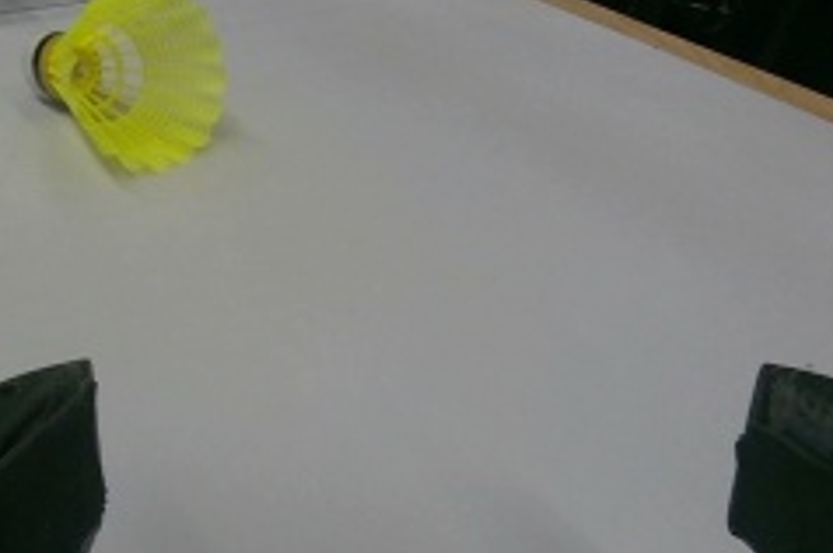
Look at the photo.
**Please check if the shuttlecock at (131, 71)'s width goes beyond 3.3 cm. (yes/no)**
Yes.

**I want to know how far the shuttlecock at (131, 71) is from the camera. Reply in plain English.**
In this image, the depth of the shuttlecock at (131, 71) is roughly 28.0 cm.

